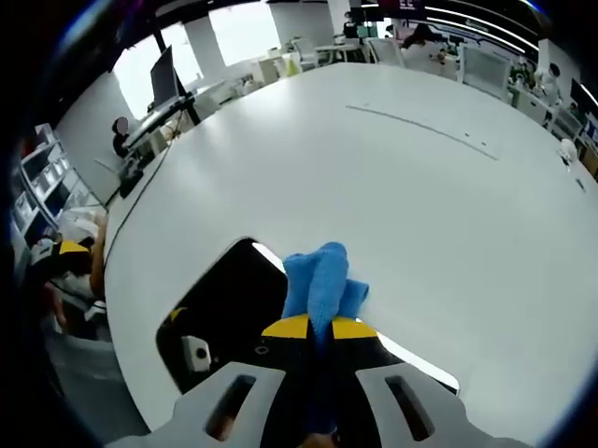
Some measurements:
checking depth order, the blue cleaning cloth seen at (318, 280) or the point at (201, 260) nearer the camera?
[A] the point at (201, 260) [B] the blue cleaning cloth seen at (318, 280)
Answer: [B]
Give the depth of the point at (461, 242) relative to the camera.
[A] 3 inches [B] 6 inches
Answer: [B]
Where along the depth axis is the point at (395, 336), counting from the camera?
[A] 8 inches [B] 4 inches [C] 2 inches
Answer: [B]
